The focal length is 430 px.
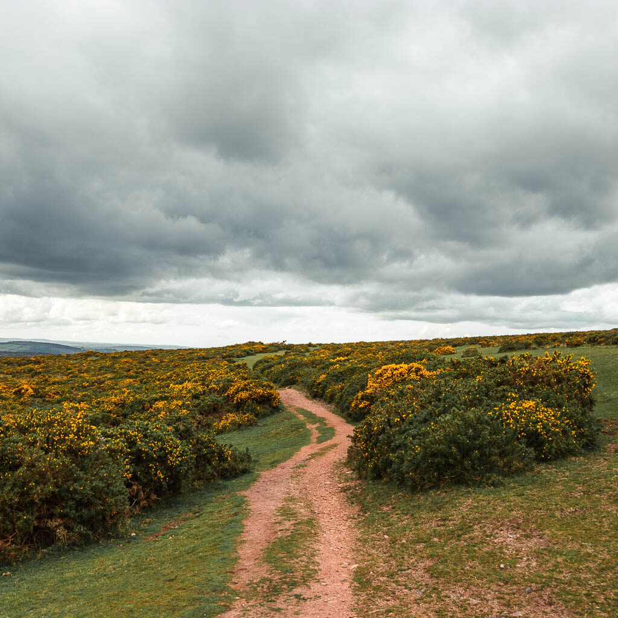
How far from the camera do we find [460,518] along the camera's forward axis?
9.05m

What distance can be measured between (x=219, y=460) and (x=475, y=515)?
367 inches

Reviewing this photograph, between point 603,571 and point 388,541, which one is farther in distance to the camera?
point 388,541

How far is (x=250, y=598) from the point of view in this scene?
683cm

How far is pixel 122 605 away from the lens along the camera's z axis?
6652 mm

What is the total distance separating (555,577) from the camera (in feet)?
20.5

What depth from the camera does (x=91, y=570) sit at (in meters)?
8.20

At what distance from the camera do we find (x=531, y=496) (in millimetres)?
9234

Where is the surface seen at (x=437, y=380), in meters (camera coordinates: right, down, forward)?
(5.02, 2.80, 16.69)

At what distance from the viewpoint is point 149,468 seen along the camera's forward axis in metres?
12.3

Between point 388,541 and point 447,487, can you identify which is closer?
point 388,541

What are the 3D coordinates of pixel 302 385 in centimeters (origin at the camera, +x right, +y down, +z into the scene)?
(-63, 703, 3894)

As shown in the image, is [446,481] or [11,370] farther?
[11,370]

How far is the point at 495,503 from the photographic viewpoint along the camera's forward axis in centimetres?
926

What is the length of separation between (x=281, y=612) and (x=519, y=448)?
753 centimetres

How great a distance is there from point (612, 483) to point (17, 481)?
1261 cm

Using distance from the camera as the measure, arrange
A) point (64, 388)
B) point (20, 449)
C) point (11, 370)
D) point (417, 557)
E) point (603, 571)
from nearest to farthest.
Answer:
point (603, 571) < point (417, 557) < point (20, 449) < point (64, 388) < point (11, 370)

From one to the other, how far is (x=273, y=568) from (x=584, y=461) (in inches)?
325

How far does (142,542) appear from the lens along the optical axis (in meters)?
9.84

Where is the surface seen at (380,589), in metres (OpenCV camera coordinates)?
(1.18, 4.65, 7.05)

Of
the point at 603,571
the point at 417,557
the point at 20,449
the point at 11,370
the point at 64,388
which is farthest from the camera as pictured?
the point at 11,370

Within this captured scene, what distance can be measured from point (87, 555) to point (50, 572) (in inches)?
37.8

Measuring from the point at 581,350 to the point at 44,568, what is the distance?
28331 mm
